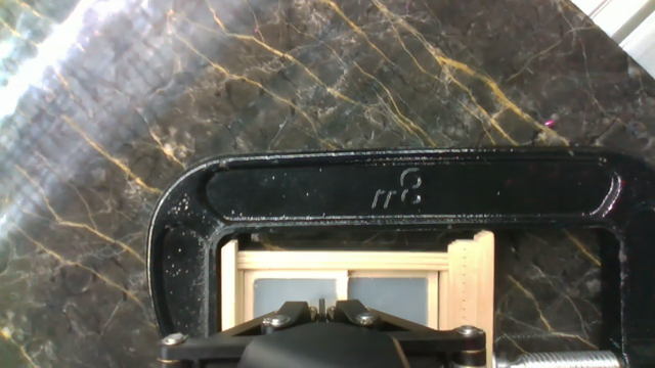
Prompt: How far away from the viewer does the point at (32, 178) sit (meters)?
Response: About 0.271m

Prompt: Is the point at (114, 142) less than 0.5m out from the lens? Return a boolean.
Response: True

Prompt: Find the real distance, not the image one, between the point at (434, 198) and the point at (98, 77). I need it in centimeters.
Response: About 20.4cm

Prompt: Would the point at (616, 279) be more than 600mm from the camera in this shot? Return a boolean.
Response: False

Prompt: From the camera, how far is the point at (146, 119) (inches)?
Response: About 10.6in

